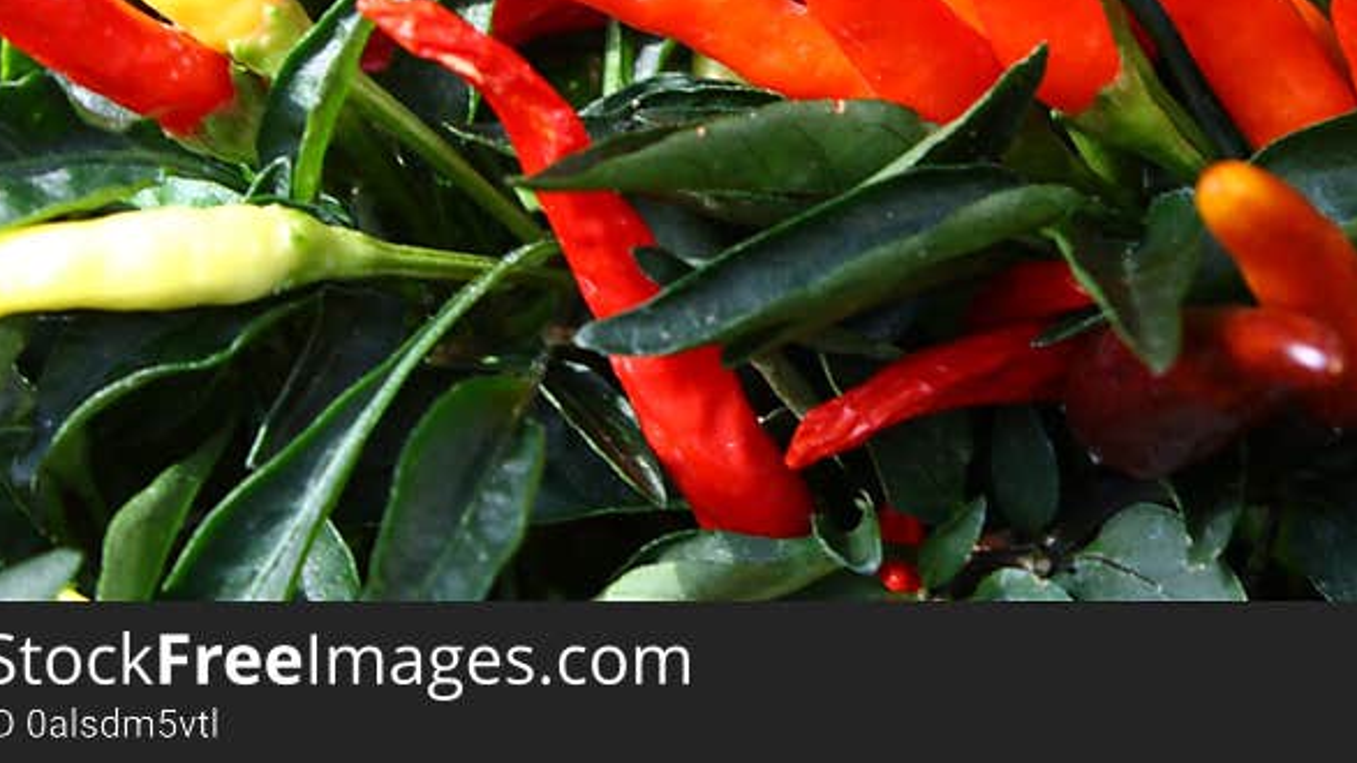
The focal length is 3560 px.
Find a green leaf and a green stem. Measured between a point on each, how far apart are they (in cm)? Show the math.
Green leaf: pixel (838, 260), depth: about 26.7 cm
Green stem: pixel (440, 156), depth: about 29.2 cm
Gap across the image: about 3.4 cm
Depth gap = 29.2 - 26.7 = 2.5 cm
Total distance = sqrt(gap across the image^2 + depth gap^2) = sqrt(3.4^2 + 2.5^2) = 4.2 cm
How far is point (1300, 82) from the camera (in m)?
0.29
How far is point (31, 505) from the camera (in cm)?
29.4
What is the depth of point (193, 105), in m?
0.29
